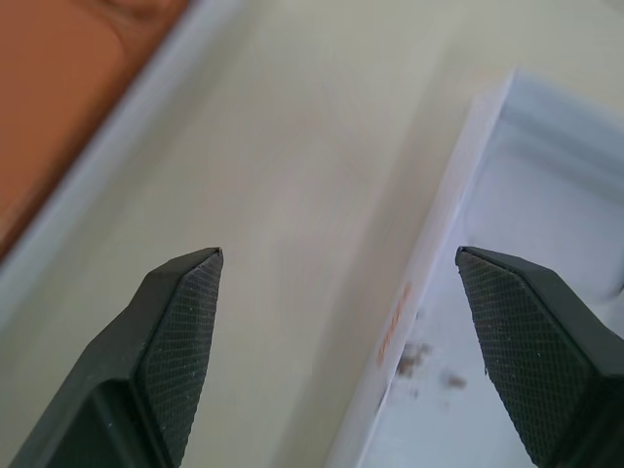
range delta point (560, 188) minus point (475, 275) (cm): 7
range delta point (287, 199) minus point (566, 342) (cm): 9
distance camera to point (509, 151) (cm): 16
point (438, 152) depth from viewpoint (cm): 17
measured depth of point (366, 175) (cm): 16
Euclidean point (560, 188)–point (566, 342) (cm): 13
